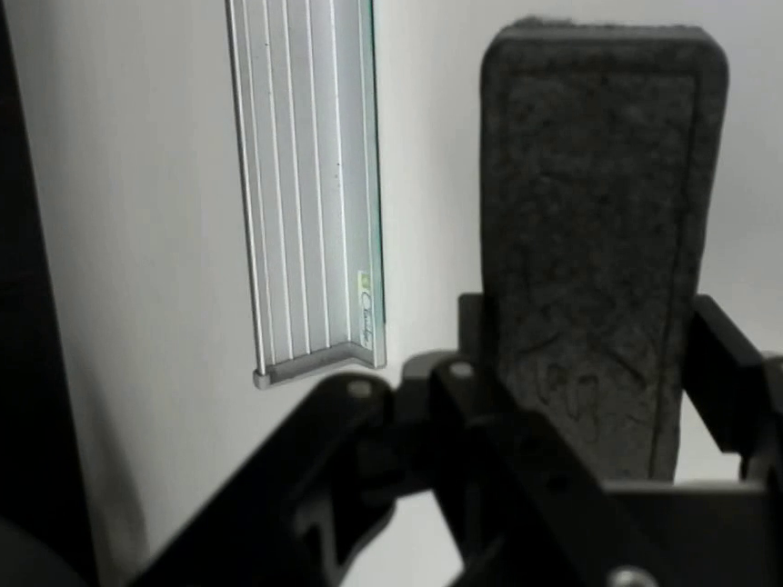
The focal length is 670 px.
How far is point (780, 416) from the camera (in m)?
0.103
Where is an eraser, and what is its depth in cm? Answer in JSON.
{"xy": [601, 187], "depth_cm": 14.0}
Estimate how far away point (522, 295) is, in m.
0.150
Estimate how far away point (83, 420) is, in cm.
116.2
